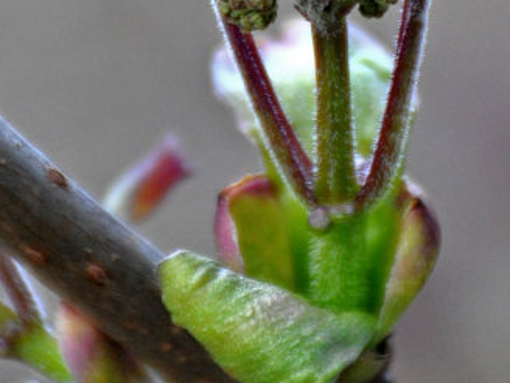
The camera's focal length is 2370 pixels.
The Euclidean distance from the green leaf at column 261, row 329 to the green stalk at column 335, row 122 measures 12 millimeters.
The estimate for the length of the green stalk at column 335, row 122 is 10 millimeters.
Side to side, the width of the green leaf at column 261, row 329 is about 5 millimeters.
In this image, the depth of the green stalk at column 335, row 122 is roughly 130 millimeters.
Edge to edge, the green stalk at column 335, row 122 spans 2 millimeters.
